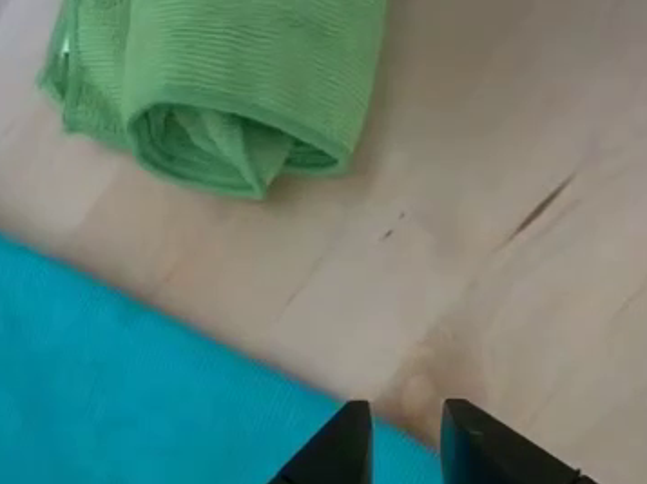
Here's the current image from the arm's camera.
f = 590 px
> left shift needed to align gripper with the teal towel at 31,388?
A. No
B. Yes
B.
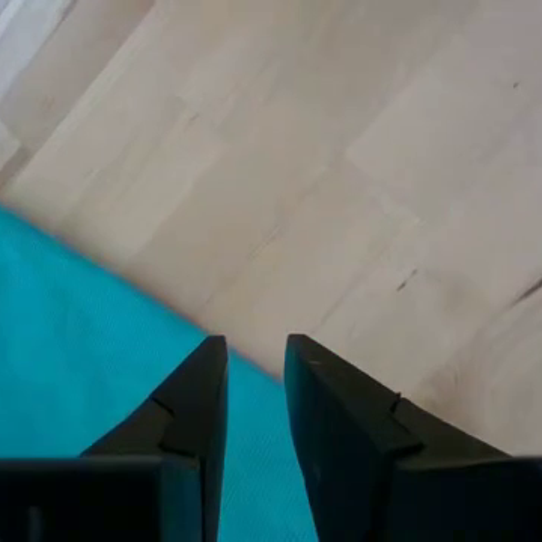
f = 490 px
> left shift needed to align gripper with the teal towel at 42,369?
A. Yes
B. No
A.
